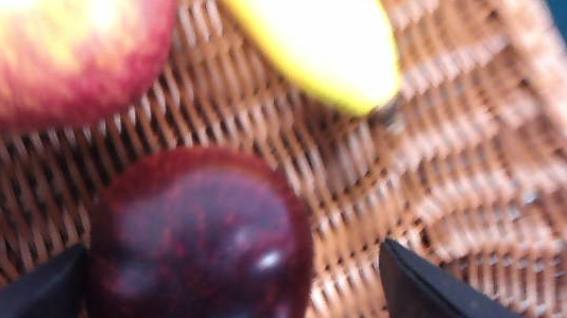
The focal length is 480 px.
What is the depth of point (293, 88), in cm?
17.2
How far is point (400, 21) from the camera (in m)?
0.152
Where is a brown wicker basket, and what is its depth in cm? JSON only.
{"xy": [464, 181], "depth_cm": 15.3}
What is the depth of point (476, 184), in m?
0.150
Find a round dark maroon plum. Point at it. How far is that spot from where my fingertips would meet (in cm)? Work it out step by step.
Where the fingertips would meet: pixel (239, 255), depth ≈ 12.3 cm
Round dark maroon plum: pixel (200, 263), depth ≈ 10.1 cm
Forward = object depth - fingertip depth = 10.1 - 12.3 = -2.2 cm
Right of the fingertips ≈ -0.8 cm
Down from the fingertips ≈ -0.4 cm
Distance = √(forward² + right² + down²) = √((-2.2)² + (-0.8)² + (-0.4)²) = 2.4 cm
